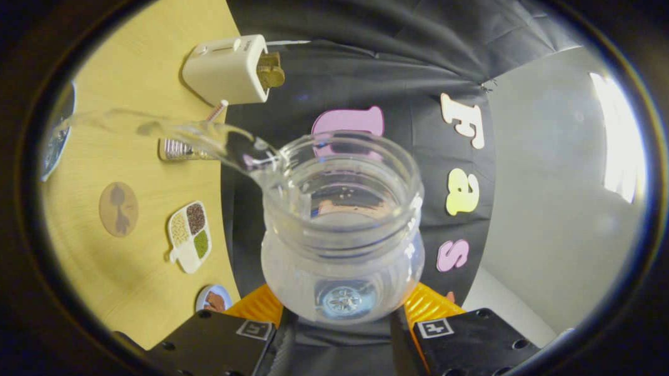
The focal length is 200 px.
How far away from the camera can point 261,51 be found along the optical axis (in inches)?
13.67

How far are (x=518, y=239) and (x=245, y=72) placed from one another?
197.6cm

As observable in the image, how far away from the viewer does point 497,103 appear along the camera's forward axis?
1076mm

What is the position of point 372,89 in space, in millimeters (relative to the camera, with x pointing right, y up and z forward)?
(167, 526, 834)

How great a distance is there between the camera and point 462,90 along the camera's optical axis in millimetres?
947

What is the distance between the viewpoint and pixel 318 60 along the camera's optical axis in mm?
796

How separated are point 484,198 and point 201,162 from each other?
1.277 m

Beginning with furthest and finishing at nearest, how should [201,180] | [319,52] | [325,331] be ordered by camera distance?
[319,52] → [325,331] → [201,180]

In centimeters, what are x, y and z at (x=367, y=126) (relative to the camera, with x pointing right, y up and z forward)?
(13.3, 29.4, 80.9)

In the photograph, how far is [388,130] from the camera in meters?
0.820

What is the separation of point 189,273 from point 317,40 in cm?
113.0

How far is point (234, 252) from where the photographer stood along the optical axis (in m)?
0.689

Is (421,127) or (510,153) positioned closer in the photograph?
(421,127)

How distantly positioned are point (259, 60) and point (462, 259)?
125.0cm

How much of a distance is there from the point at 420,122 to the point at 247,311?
986 millimetres

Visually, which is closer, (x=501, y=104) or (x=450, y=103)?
(x=450, y=103)

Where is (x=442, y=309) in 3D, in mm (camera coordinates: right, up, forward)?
(56, -74, 79)

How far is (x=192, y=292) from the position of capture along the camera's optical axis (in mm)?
310

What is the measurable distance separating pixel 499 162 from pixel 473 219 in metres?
0.792

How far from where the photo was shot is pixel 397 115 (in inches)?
32.95

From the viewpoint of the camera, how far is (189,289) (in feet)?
0.990

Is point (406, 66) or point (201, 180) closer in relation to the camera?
point (201, 180)

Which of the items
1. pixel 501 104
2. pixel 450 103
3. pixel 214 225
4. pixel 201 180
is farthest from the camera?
pixel 501 104
